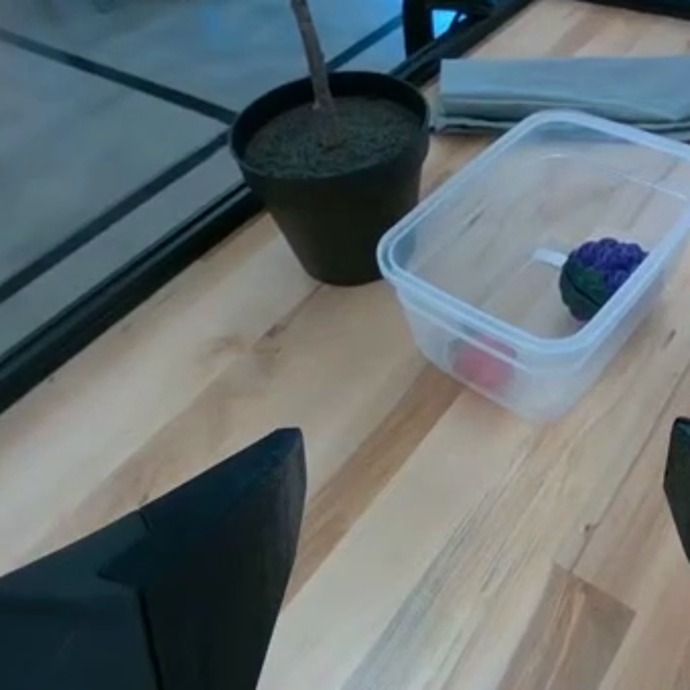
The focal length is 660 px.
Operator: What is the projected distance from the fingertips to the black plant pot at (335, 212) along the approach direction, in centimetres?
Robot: 28.2 centimetres
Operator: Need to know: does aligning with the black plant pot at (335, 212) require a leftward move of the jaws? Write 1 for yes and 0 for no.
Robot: 1
